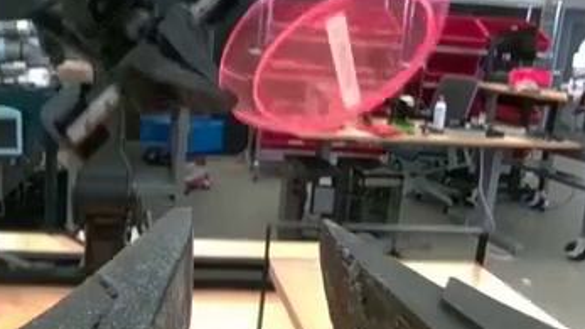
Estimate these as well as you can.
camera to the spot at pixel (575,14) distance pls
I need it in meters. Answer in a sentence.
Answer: From the lens, the spot at pixel (575,14) is about 5.03 m away.
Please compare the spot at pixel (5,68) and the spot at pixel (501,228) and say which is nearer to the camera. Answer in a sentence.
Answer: Between the spot at pixel (5,68) and the spot at pixel (501,228), the one closer to the camera is the spot at pixel (5,68).
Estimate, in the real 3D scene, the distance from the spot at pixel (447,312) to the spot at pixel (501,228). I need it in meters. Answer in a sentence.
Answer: The actual distance between the spot at pixel (447,312) and the spot at pixel (501,228) is close to 3.96 m.
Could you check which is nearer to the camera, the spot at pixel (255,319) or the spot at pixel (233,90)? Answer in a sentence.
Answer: In the comparison between the spot at pixel (255,319) and the spot at pixel (233,90), the closer to the camera is the spot at pixel (233,90).
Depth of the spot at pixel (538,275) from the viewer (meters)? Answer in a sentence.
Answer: In this image, the depth of the spot at pixel (538,275) is roughly 3.14 m.
